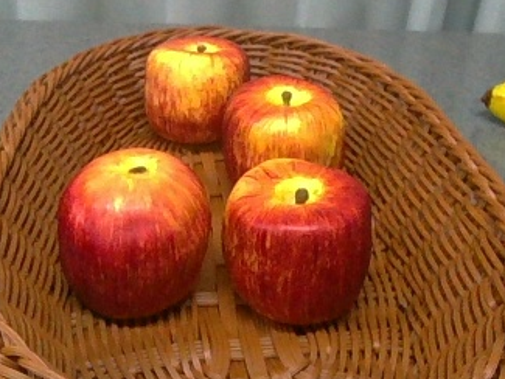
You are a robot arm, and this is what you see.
[request] How far left/right must the TCP travel to sit in line with the red apple located at (193,72), in inches? Reply in plain English.
[reply] I need to move sideways to line up with the red apple located at (193,72), and the move is 0.2 inches left.
[request] Please estimate how far the red apple located at (193,72) lies ahead of the gripper tips along its pointing axis. Use inches. Reply in plain English.
[reply] The along-axis distance from the fingertips to the red apple located at (193,72) works out to 10.7 inches.
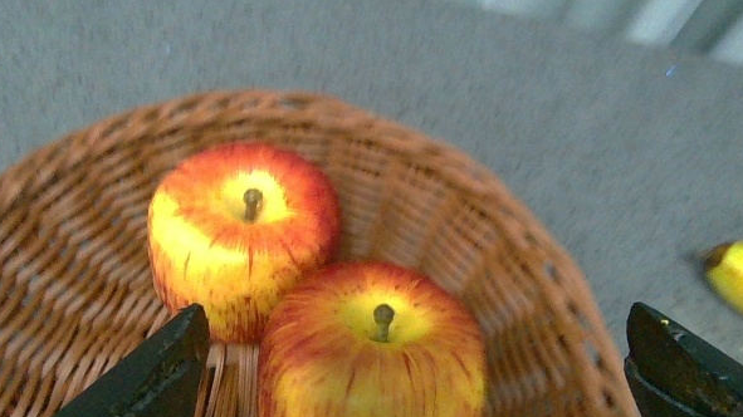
[request] How far left/right must the TCP travel to sit in line with the banana, in inches? Reply in plain English.
[reply] I need to move sideways to line up with the banana, and the move is 6.9 inches right.
[request] Please estimate how far the banana lies ahead of the gripper tips along its pointing axis. Use inches. Reply in plain English.
[reply] The along-axis distance from the fingertips to the banana works out to 4.8 inches.
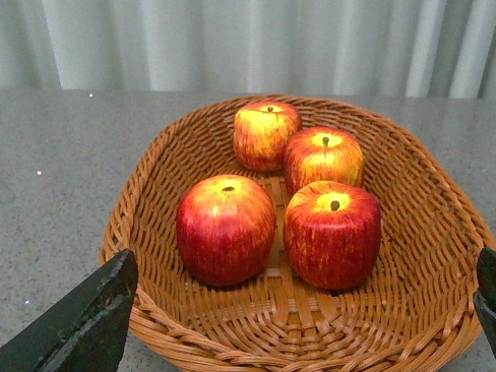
[request] How far left/right must the TCP travel to sit in line with the red apple located at (265,124), in inches? Reply in plain English.
[reply] I need to move sideways to line up with the red apple located at (265,124), and the move is 0.3 inches left.
[request] Please estimate how far the red apple located at (265,124) lies ahead of the gripper tips along its pointing axis. Use inches. Reply in plain English.
[reply] The along-axis distance from the fingertips to the red apple located at (265,124) works out to 10.7 inches.
